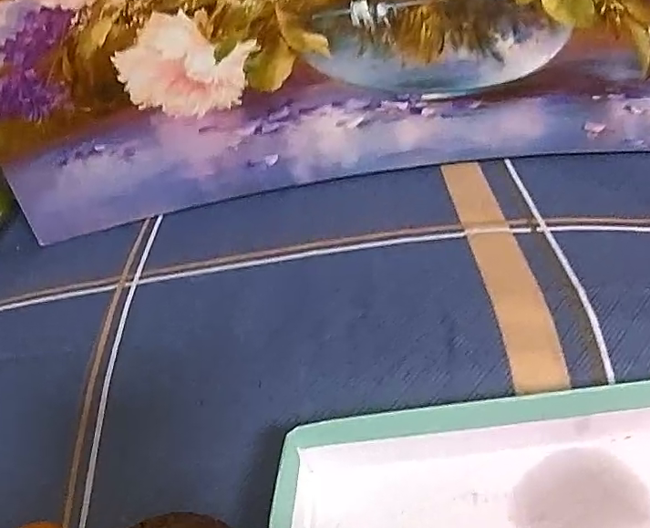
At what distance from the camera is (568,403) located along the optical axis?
192mm

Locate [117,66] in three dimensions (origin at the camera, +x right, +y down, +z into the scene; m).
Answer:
(-0.121, -0.131, 0.323)

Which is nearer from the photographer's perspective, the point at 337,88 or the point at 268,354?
the point at 268,354

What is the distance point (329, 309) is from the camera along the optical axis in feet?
0.901

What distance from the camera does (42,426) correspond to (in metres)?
0.250

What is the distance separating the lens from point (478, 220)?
0.308m

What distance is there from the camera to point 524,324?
0.243 metres

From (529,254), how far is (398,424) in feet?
0.432

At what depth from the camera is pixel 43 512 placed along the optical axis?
212mm

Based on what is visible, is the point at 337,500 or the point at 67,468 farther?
the point at 67,468

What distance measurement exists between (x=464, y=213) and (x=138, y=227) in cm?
21.6

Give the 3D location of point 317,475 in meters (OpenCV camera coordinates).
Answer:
(-0.001, 0.081, 0.206)

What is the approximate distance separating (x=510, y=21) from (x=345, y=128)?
0.424ft

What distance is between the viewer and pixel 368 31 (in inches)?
12.48

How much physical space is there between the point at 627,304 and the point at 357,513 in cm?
16.5

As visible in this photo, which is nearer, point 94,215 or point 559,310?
point 559,310

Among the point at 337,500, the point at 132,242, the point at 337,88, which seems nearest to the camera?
the point at 337,500

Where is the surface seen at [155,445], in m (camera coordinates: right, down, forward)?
(-0.075, 0.081, 0.232)

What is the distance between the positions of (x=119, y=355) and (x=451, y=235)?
190mm

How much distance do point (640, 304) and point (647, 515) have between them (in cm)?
10.6

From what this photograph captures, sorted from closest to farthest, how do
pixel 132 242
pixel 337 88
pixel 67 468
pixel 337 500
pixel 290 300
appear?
1. pixel 337 500
2. pixel 67 468
3. pixel 290 300
4. pixel 337 88
5. pixel 132 242

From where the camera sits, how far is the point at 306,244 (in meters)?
0.317

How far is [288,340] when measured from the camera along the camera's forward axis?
26.4cm
